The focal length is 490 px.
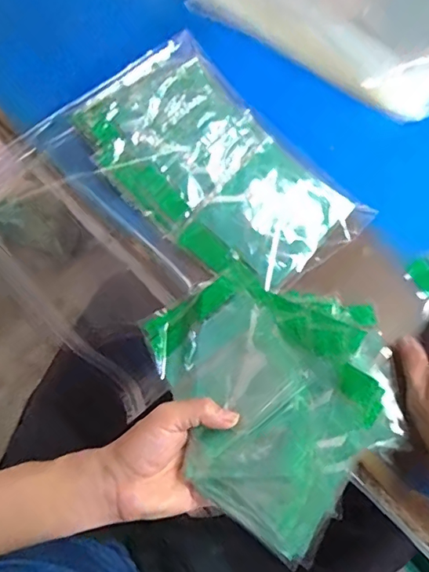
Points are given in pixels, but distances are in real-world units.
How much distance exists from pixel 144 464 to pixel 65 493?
0.07 metres

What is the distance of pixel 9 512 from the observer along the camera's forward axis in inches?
14.33

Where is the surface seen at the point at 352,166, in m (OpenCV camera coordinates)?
(0.163, -0.139, 0.592)

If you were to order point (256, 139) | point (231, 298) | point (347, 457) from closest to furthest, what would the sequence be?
point (347, 457)
point (231, 298)
point (256, 139)

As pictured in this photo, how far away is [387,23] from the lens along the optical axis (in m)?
0.98

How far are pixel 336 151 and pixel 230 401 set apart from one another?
0.34 metres

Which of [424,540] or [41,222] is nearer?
[424,540]

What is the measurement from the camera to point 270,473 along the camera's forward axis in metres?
0.36

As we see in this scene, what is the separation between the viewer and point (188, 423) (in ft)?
1.24

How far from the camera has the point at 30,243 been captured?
1.27m

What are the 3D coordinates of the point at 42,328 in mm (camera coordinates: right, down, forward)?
(-427, 108, 1211)

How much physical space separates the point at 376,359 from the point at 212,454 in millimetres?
167

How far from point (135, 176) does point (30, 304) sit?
856mm

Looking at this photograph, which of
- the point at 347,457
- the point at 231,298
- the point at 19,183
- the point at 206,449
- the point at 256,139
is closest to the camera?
the point at 347,457

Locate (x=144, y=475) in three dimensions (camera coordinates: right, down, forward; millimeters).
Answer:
(-56, 152, 378)

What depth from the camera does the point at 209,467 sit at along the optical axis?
1.243 ft

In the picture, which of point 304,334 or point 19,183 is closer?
point 304,334

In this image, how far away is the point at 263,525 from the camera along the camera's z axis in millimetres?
345

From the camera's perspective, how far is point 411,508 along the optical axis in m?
0.40

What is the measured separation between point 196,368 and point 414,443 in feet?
0.63

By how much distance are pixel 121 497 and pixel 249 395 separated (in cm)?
12.9

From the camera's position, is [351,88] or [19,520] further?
[351,88]

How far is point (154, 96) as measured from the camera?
513 millimetres
